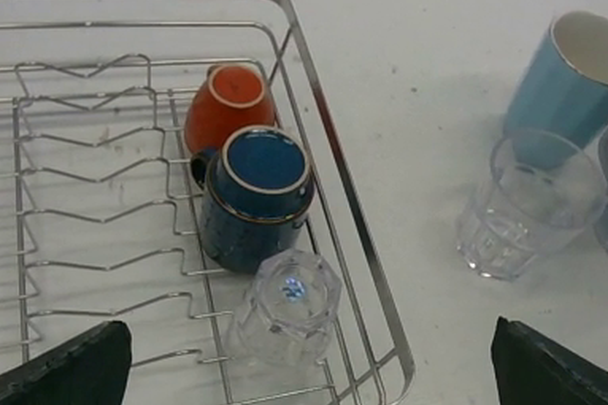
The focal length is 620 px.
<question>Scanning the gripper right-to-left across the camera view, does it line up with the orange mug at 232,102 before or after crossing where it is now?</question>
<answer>after</answer>
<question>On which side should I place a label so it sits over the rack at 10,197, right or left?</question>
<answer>left</answer>
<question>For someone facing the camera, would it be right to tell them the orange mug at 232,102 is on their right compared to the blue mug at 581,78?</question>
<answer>yes</answer>
